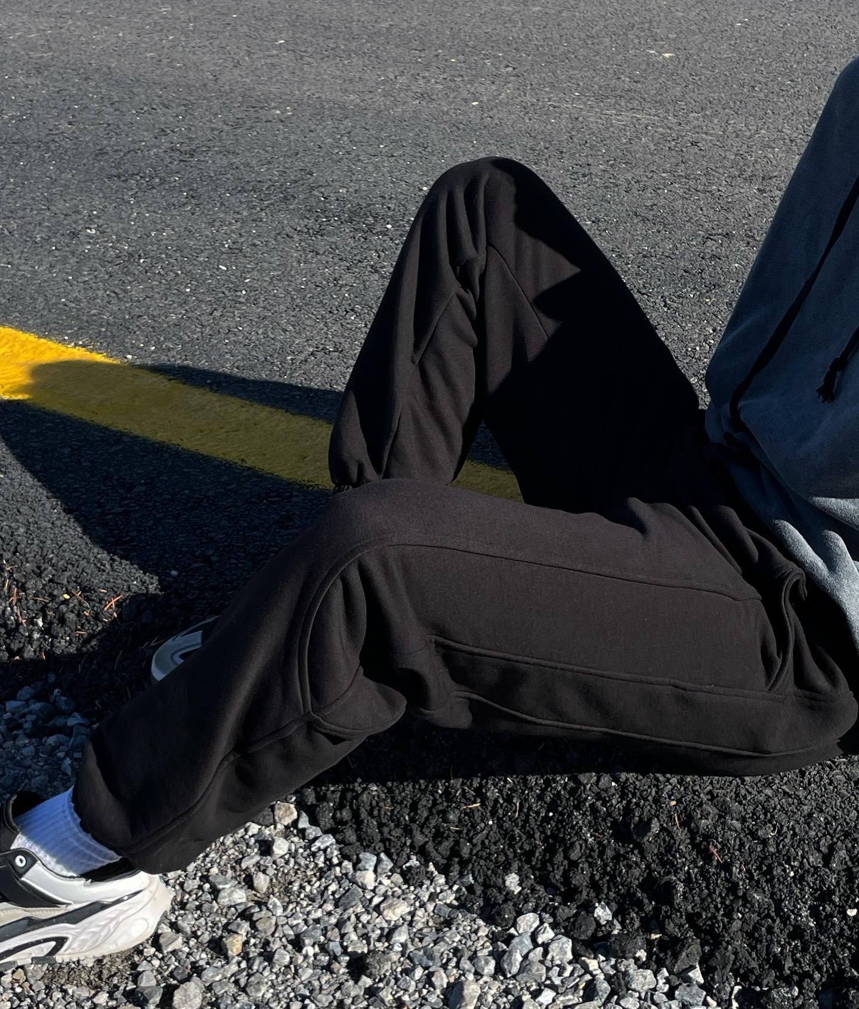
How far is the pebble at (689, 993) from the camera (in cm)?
177.6
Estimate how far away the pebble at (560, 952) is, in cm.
184.8
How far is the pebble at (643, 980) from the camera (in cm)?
180.4
